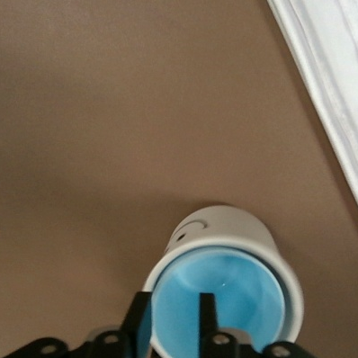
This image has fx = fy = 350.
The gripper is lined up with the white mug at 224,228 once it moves 0.03 m right and 0.04 m up.
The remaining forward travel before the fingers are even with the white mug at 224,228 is 0.03 m.
